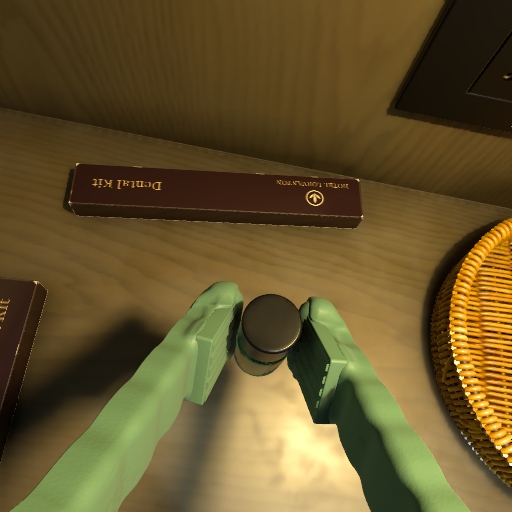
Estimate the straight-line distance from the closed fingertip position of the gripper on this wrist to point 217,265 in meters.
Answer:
0.124

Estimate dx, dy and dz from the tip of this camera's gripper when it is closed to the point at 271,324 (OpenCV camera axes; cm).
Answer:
(0.1, -0.5, -2.7)

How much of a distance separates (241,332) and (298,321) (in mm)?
20

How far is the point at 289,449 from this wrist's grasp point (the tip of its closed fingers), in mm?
116

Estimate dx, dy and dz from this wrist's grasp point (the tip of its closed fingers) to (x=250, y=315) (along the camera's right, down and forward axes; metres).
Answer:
(-0.006, -0.008, -0.027)

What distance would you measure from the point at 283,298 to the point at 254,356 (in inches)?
0.95

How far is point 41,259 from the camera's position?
0.926ft

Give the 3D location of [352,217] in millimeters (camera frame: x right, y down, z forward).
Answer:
(67, -27, 298)

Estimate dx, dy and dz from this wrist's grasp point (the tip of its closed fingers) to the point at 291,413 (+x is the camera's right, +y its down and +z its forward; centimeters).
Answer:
(1.8, 6.7, 8.5)

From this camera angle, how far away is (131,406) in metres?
0.101

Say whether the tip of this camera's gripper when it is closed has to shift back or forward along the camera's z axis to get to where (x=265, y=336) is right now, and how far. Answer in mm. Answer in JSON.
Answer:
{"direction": "back", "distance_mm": 29}

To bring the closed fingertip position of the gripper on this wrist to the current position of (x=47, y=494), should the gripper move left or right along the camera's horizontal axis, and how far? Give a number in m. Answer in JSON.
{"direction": "left", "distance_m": 0.041}

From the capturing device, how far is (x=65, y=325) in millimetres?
267

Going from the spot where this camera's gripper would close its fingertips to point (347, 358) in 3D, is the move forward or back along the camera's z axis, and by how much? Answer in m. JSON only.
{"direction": "back", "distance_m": 0.038}

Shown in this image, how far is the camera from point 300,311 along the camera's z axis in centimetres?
16.5

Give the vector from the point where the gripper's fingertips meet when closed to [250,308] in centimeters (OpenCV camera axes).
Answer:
(-0.6, -1.0, -2.6)

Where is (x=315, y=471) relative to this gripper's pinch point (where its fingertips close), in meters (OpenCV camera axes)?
(0.031, 0.096, 0.074)

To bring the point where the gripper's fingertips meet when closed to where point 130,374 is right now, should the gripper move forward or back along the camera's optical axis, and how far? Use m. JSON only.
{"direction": "forward", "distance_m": 0.085}

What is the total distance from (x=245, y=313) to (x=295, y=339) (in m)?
0.019

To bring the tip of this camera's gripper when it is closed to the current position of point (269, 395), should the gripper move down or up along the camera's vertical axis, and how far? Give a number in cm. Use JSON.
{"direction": "down", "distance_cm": 5.7}
